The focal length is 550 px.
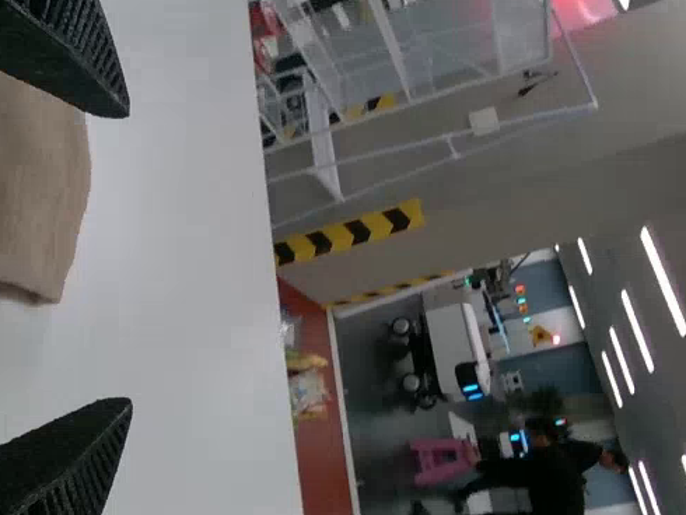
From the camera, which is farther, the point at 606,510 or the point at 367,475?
the point at 606,510

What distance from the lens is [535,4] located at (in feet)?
5.81

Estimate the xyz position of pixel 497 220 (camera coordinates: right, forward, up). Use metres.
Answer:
(0.719, 2.556, 0.173)

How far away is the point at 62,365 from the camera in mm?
351

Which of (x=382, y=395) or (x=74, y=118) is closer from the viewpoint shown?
(x=74, y=118)

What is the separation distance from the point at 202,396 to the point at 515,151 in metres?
2.13

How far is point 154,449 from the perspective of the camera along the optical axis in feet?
1.34

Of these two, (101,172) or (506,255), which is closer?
(101,172)

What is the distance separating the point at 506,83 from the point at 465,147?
0.36 m

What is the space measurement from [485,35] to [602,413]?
9.04m

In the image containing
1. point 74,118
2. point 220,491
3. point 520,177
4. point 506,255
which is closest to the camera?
point 74,118

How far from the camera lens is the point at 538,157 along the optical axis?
230.0cm

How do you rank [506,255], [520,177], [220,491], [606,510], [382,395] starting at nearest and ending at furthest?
[220,491], [520,177], [506,255], [382,395], [606,510]

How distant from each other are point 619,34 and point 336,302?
6.469ft

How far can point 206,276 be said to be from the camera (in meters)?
0.54

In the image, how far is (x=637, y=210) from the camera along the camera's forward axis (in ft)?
8.78

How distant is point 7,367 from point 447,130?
239.2 cm

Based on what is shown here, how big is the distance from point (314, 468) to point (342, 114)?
1.64 m

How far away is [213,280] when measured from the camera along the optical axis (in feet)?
1.82

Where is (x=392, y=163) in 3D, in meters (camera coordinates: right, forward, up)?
(0.231, 2.569, 0.442)

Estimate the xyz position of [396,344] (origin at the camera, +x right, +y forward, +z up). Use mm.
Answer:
(474, 4857, -770)

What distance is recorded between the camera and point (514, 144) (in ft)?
7.73

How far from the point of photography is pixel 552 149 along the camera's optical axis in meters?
2.29
